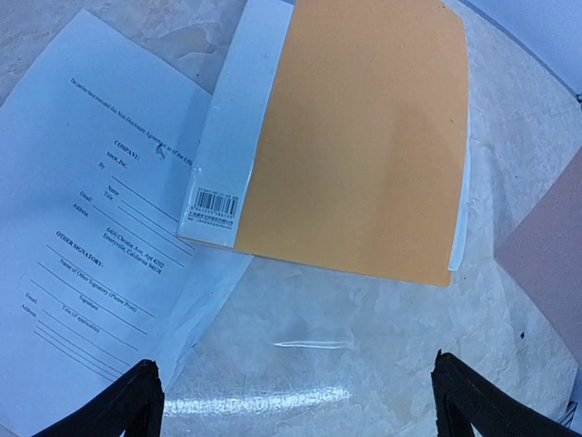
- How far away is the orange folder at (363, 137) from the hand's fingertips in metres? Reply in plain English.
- roughly 0.185 m
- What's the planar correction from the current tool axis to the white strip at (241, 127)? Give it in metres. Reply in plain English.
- To center the white strip at (241, 127) on the tool axis, the gripper moves 0.032 m to the left and 0.053 m up.
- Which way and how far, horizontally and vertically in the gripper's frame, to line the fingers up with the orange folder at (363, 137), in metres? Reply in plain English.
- To line the gripper up with the orange folder at (363, 137) in its own frame, it should move 0.053 m to the right and 0.040 m up.
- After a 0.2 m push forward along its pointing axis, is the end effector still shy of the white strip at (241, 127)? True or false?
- False.
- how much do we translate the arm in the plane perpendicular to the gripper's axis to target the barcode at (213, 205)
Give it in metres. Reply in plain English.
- 0.047 m to the left and 0.012 m up, roughly.
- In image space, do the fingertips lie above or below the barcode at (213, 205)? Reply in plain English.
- In the picture, the fingertips are below the barcode at (213, 205).
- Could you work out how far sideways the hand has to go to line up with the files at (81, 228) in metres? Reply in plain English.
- 0.134 m to the left or so.
